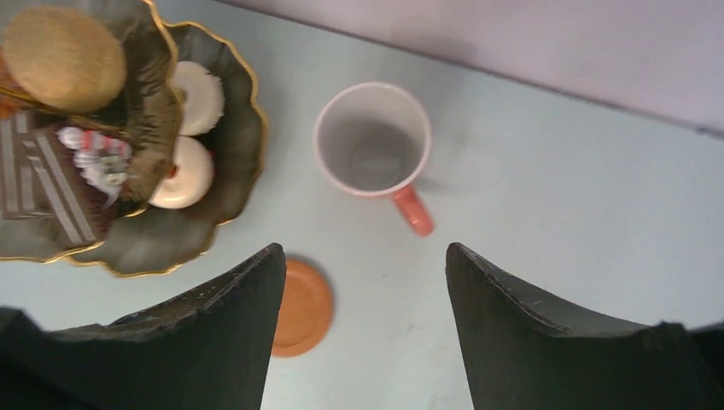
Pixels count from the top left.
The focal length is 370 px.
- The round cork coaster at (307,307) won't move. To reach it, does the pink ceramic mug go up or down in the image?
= down
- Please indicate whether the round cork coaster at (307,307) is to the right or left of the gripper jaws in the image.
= left
